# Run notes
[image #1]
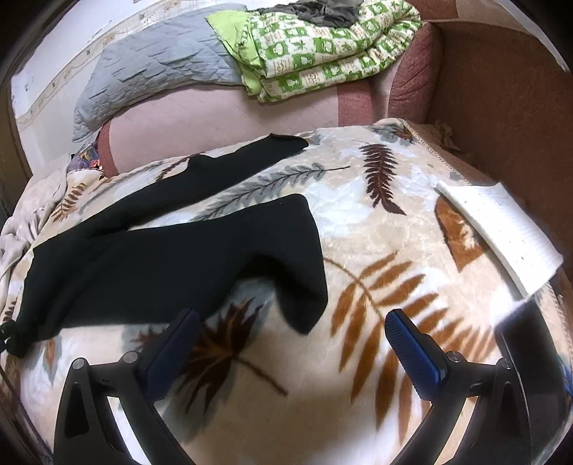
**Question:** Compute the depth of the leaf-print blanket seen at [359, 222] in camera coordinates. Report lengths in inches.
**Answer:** around 8.5 inches

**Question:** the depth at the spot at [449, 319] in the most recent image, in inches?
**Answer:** around 5.3 inches

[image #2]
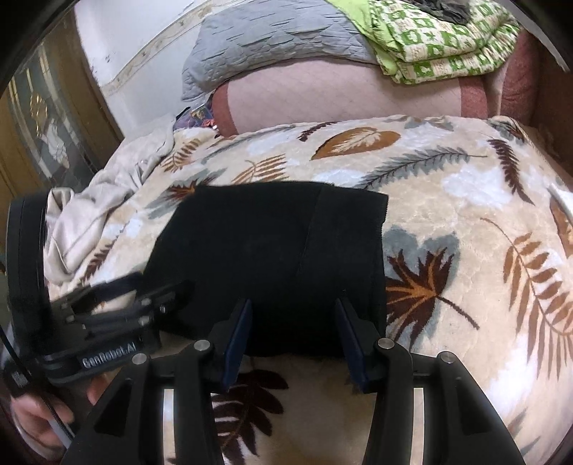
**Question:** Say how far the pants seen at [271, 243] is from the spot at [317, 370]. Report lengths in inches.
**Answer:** around 3.9 inches

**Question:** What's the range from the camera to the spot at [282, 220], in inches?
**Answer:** around 6.8 inches

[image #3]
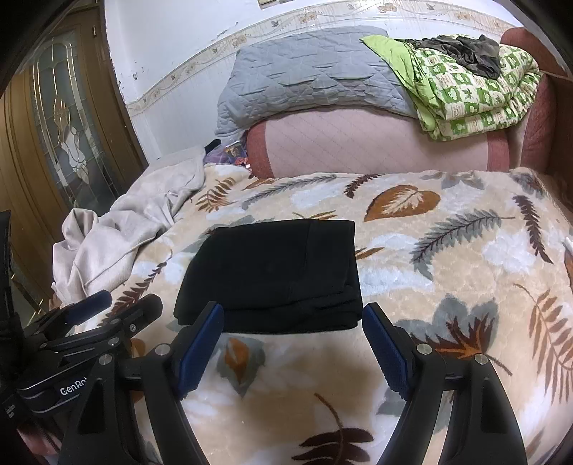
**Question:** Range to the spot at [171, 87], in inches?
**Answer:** around 31.4 inches

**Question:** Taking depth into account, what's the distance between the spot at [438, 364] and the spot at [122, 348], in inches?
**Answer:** around 5.5 inches

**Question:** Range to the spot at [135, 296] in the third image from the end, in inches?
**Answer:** around 6.5 inches

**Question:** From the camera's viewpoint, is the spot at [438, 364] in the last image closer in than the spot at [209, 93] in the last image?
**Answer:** yep

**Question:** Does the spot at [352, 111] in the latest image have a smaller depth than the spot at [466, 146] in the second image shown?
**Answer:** nope

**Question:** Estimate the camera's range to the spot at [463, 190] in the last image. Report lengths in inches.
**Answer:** around 13.3 inches

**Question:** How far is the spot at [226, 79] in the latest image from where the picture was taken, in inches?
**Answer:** around 28.8 inches

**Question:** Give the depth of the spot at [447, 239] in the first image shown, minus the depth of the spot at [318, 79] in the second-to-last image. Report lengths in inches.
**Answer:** -9.3 inches

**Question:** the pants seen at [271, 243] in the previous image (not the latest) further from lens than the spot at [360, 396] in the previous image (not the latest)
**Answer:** yep

